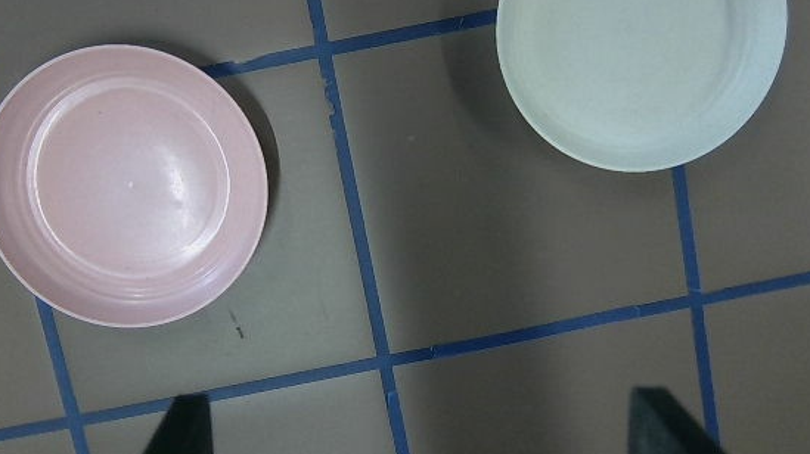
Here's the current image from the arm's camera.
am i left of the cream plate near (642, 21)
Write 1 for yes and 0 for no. 1
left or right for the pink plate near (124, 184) Left.
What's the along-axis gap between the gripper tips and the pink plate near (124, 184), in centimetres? Approx. 34.5 centimetres.
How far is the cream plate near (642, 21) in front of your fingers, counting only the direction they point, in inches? Approx. 13.6 inches.
